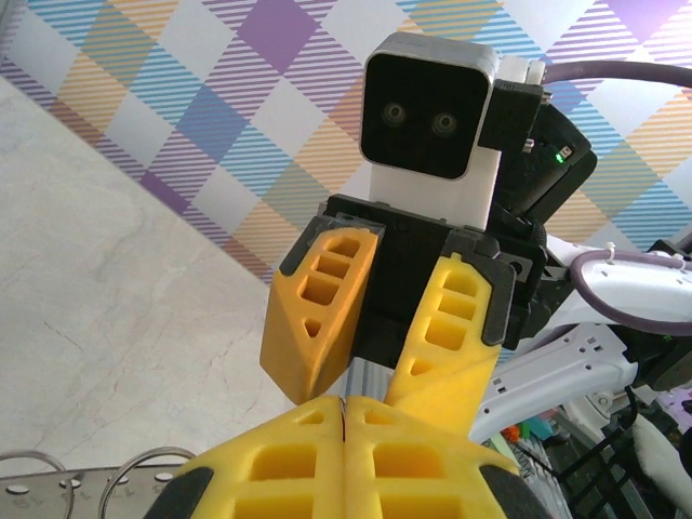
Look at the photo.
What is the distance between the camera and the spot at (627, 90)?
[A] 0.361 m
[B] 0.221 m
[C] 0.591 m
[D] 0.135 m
[C] 0.591 m

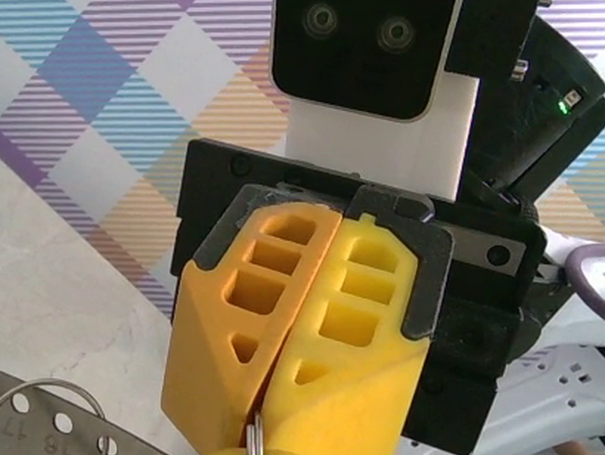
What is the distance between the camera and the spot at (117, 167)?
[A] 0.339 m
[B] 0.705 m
[B] 0.705 m

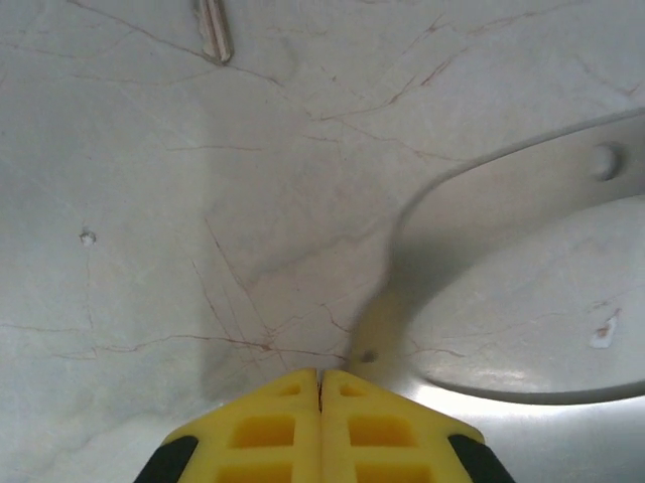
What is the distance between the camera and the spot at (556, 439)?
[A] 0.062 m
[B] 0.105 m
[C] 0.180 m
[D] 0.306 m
[B] 0.105 m

